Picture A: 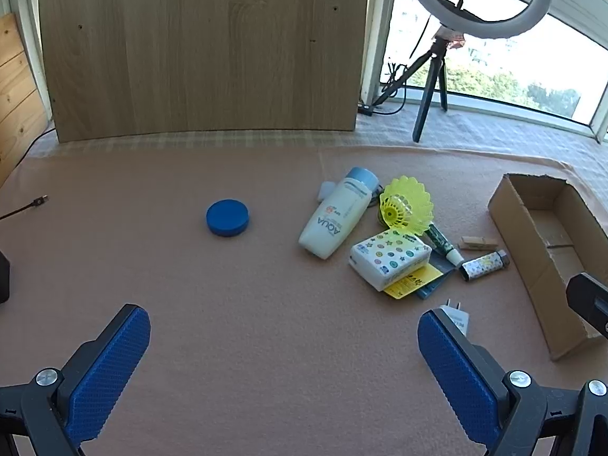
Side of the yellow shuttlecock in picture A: right.
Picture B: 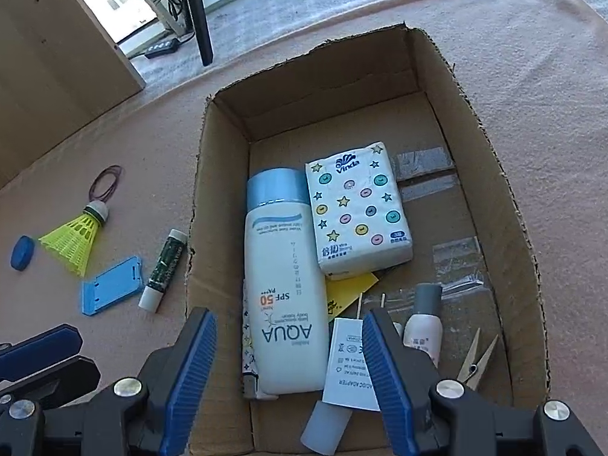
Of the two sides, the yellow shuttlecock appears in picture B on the left.
